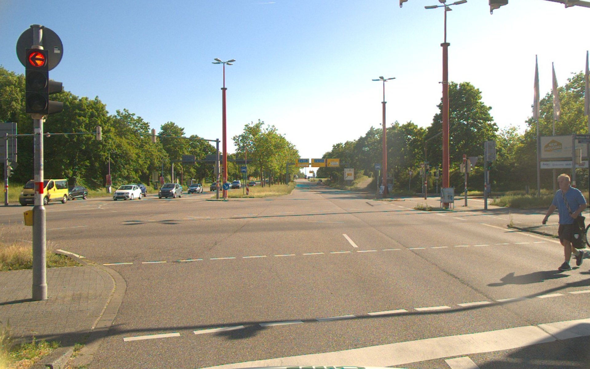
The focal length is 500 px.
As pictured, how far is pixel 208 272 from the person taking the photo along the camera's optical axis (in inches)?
349

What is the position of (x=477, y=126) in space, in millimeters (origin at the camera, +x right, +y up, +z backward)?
(22684, 6701, -63435)

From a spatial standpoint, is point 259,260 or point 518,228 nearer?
point 259,260

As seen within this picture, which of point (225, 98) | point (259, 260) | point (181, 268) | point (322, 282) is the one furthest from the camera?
point (225, 98)

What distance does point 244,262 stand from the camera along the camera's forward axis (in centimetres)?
998

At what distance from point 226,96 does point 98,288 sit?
41785mm

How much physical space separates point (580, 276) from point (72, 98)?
217ft

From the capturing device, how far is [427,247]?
1235cm

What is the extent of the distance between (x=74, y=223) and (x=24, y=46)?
13.6 meters

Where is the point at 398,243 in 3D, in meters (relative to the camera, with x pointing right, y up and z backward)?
(2.61, -1.56, -13.10)

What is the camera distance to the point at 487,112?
6566 cm

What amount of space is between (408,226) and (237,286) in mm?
11622

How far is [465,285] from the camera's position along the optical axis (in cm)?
782

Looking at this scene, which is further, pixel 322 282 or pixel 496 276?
pixel 496 276

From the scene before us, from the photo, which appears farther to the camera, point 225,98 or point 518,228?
point 225,98

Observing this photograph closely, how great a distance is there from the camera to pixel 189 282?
7.96 metres

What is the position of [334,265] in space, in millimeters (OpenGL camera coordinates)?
(666, -1549, -9635)

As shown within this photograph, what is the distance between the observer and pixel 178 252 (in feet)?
37.1

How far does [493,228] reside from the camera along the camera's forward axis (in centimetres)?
1774

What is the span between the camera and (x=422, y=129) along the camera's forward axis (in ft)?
237

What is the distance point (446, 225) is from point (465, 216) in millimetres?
5561

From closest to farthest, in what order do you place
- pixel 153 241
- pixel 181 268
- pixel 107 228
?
pixel 181 268 < pixel 153 241 < pixel 107 228

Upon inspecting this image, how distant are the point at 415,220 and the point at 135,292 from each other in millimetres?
15662
